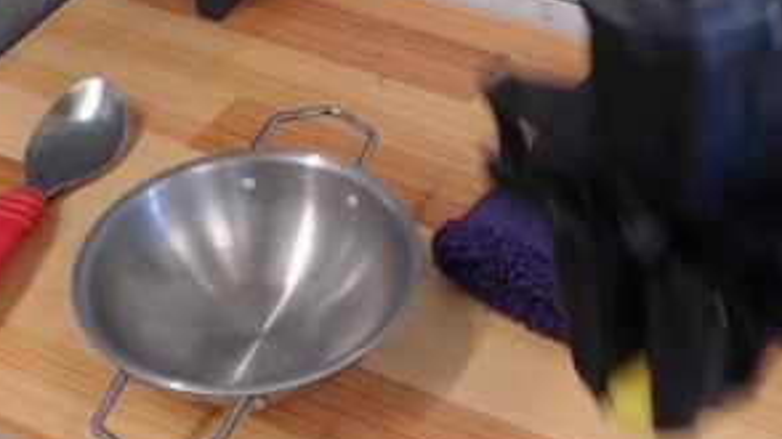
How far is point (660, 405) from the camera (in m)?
0.346
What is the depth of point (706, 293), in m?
0.316
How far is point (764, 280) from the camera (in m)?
0.320
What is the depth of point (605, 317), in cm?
35.0
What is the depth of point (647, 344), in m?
0.369
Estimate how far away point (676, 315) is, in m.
0.325
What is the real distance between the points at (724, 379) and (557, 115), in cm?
7.0
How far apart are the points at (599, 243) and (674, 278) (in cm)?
2.2
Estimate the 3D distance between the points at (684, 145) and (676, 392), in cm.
6.0
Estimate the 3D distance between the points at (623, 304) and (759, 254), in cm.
4.1
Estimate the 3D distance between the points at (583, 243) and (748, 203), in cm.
4.0
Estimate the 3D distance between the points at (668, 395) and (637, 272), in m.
0.031
